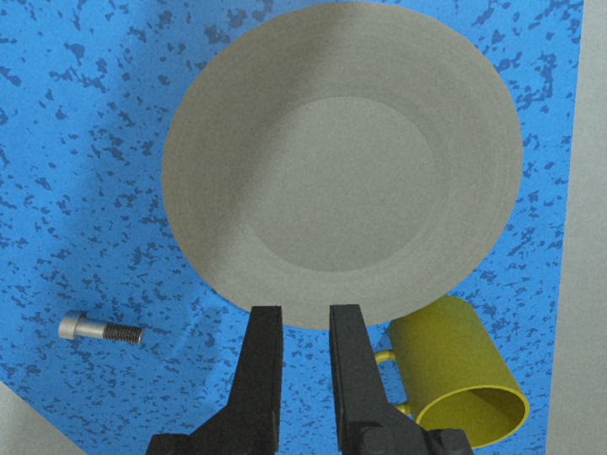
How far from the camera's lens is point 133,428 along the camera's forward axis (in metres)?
0.446

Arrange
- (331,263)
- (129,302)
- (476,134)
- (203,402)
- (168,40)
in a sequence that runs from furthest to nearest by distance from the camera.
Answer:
1. (203,402)
2. (129,302)
3. (331,263)
4. (476,134)
5. (168,40)

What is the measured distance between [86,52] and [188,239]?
0.452 feet

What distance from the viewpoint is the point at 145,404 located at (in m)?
0.421

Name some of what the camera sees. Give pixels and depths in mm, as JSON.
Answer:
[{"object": "plate", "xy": [341, 163], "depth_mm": 271}, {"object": "mug", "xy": [453, 363], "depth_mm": 285}, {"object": "bolt", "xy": [97, 329], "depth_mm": 333}]

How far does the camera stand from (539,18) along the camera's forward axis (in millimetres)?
229

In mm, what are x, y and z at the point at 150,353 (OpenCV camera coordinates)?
(-155, 128, 377)

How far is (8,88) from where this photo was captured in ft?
0.792

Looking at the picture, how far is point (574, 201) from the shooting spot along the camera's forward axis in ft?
3.429

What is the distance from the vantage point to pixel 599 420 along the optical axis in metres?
1.629

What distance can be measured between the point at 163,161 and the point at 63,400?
336 millimetres

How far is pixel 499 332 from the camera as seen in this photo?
14.81 inches

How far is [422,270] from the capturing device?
0.315 m

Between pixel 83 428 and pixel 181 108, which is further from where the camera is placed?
pixel 83 428

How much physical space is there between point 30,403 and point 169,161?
361mm

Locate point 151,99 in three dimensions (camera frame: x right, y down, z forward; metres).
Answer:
(-0.101, -0.085, 0.248)

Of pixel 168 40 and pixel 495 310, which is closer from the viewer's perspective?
pixel 168 40

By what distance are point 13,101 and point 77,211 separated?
0.084 meters
